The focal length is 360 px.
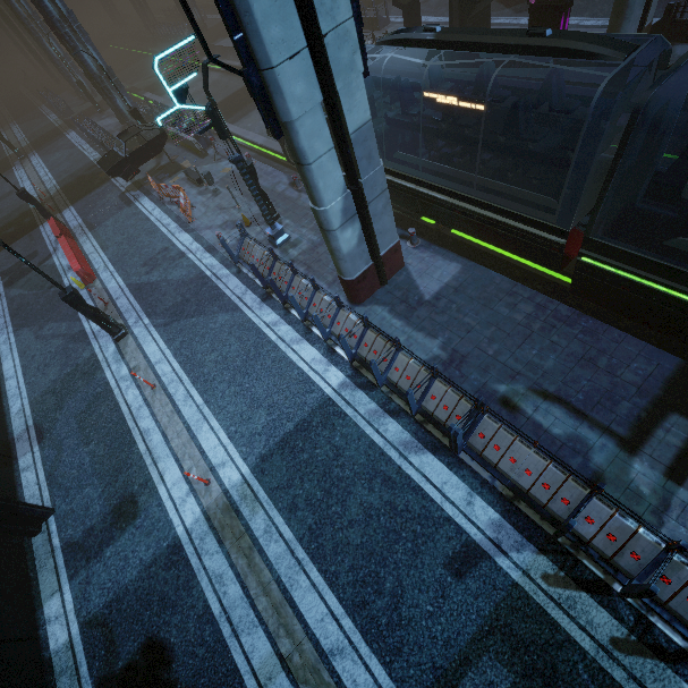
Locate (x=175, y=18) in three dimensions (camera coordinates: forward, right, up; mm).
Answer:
(45888, -21417, 41357)

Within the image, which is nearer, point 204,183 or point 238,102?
point 204,183

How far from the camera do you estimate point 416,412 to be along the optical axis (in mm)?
8905

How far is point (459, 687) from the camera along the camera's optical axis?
6223 mm

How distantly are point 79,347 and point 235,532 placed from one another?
1057cm

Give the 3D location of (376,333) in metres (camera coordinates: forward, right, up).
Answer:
(9.83, 0.90, 0.28)

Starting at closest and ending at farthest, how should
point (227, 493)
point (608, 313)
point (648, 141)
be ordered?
point (648, 141)
point (227, 493)
point (608, 313)

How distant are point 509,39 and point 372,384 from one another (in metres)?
8.27

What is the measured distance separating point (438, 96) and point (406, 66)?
1539cm

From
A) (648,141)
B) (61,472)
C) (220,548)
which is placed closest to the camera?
(648,141)

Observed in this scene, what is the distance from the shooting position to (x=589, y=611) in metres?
6.27

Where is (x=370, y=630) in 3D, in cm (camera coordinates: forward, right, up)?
(699, 51, -548)

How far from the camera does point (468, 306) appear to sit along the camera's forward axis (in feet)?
34.0

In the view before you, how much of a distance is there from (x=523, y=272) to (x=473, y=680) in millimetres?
10441

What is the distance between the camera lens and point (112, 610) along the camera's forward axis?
854 centimetres

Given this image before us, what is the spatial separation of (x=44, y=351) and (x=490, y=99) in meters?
17.8

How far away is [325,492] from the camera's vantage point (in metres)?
8.64

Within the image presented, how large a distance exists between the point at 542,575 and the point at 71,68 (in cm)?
4947

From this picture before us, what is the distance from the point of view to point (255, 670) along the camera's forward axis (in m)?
7.16

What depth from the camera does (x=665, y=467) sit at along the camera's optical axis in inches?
278

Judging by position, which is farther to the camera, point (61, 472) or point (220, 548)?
point (61, 472)

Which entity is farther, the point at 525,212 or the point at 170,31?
the point at 170,31

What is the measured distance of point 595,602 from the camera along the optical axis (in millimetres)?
6308
